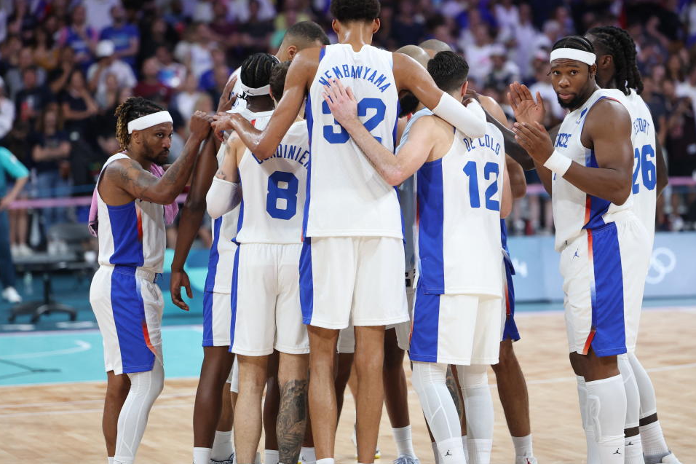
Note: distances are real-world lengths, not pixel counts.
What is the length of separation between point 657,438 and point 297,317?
2598 millimetres

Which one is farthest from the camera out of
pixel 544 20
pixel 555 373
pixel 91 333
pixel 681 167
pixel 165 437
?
pixel 544 20

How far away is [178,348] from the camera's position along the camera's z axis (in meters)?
22.5

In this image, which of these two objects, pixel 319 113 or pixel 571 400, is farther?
pixel 571 400

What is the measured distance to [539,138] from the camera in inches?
418

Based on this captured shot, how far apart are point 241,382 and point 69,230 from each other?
15.8 metres

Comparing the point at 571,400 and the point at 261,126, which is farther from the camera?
the point at 571,400

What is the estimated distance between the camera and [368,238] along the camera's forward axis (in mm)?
10273

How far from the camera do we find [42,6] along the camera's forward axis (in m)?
33.8

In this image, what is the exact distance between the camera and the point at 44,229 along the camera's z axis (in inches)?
1034

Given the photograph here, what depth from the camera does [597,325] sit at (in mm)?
10899

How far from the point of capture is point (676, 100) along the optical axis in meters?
34.0

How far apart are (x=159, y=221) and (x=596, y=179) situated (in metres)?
2.61

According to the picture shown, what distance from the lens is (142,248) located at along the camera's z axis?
38.0 feet

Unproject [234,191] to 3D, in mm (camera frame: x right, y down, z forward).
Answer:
(-605, -217, 11136)

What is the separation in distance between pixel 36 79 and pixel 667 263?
964 cm

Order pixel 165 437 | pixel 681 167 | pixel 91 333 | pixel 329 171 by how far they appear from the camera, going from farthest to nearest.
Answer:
pixel 681 167 → pixel 91 333 → pixel 165 437 → pixel 329 171

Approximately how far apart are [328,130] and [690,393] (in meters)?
7.72

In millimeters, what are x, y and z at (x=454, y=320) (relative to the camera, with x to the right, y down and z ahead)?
(529, 437, 10396)

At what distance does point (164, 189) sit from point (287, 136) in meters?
0.71

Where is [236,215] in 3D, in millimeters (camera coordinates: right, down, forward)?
(-615, -93, 11613)

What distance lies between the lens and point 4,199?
85.4ft

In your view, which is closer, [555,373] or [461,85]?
[461,85]
